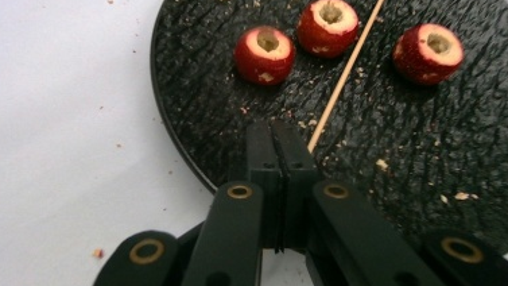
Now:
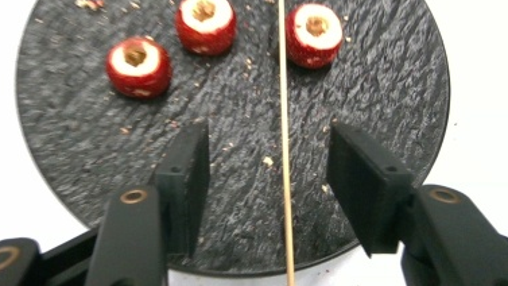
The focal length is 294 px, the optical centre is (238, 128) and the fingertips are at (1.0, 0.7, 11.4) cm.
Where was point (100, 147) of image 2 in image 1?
[221, 121]
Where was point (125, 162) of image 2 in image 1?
[244, 140]
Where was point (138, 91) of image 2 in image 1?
[264, 75]
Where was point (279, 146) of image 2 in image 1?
[391, 151]
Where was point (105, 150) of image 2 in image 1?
[226, 125]
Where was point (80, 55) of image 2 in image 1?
[206, 37]
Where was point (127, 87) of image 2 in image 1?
[256, 68]
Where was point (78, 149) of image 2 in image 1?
[202, 118]
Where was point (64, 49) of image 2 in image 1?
[193, 28]
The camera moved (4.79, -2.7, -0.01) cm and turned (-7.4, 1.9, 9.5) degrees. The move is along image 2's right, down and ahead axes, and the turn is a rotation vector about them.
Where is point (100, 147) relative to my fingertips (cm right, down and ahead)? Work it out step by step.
Same point in image 1: (221, 121)
Lens distortion: small
Without the rotation = (221, 121) rotated by (7.4, -1.9, -9.5) degrees = (207, 87)
Disparity in x = 207 - 100 = 107 px
Pixels from centre = 207 - 238 = -31 px
Depth = (focal length * move right - pixels from centre * move ahead) / disparity = (294 * 4.79 - (-31) * (-0.01)) / 107 = (1408.26 - 0.31) / 107 = 1407.95 / 107 = 13.2 cm
Right of the camera = (x - centre x) * depth / focal length = (100 - 238) * 13.2 / 294 = -6.2 cm
Down from the camera = (y - centre y) * depth / focal length = (147 - 128) * 13.2 / 294 = 0.9 cm
From the fingertips = (right, down, depth) - fingertips = (-6.2, 0.9, 13.2) - (1.0, 0.7, 11.4) = (-7.2, 0.2, 1.8) cm
Between the fingers? no
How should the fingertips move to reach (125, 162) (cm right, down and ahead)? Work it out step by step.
Same point in image 1: (244, 140)
Lens distortion: small
Without the rotation = (244, 140) rotated by (7.4, -1.9, -9.5) degrees = (233, 102)
Disparity in x = 233 - 125 = 108 px
Pixels from centre = 233 - 238 = -5 px
Depth = (focal length * move right - pixels from centre * move ahead) / disparity = (294 * 4.79 - (-5) * (-0.01)) / 108 = (1408.26 - 0.05) / 108 = 1408.21 / 108 = 13.0 cm
Right of the camera = (x - centre x) * depth / focal length = (125 - 238) * 13.0 / 294 = -5.0 cm
Down from the camera = (y - centre y) * depth / focal length = (162 - 128) * 13.0 / 294 = 1.5 cm
From the fingertips = (right, down, depth) - fingertips = (-5.0, 1.5, 13.0) - (1.0, 0.7, 11.4) = (-6.0, 0.8, 1.6) cm
Between the fingers? no
